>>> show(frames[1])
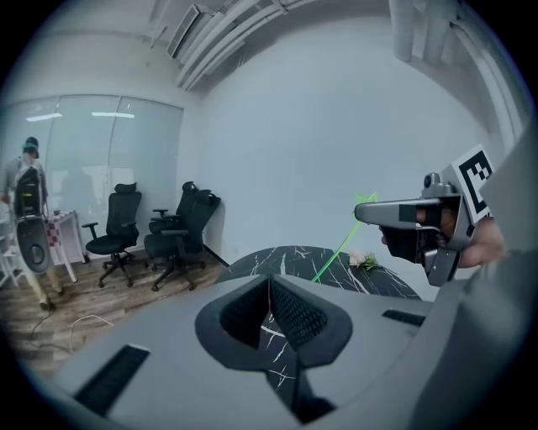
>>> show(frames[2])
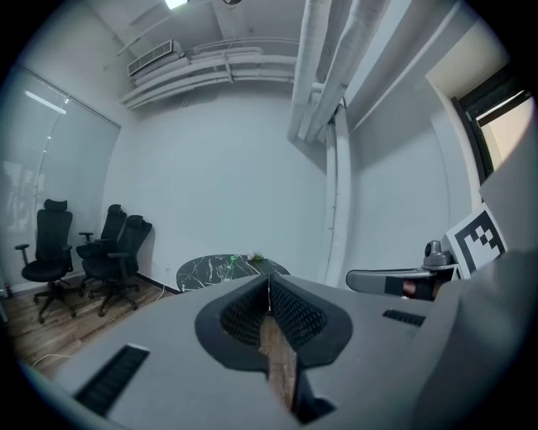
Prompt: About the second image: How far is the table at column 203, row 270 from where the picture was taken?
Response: Depth: 80.1 cm.

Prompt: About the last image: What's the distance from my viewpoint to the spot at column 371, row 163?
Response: The spot at column 371, row 163 sits about 74.3 cm away.

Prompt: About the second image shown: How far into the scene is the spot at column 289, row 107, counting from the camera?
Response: 138.6 cm from the camera.

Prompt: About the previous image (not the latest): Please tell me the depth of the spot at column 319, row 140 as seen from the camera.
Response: 71.9 cm.

